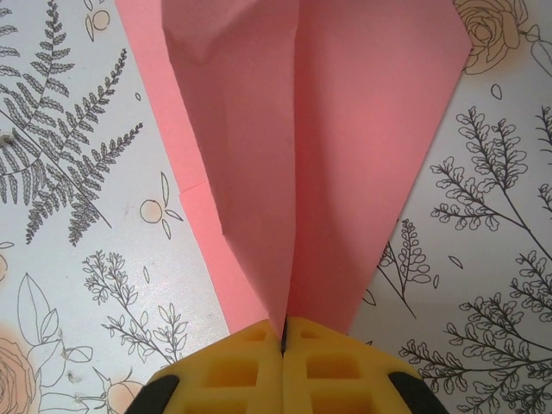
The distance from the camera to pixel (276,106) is 10.6 centimetres.
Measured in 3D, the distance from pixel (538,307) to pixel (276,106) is 9.5 centimetres.
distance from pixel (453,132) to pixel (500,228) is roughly 3.1 centimetres
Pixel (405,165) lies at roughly 10.0 centimetres from the camera.
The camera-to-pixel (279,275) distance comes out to 10.1 centimetres.
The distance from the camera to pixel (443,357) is 9.6 centimetres.
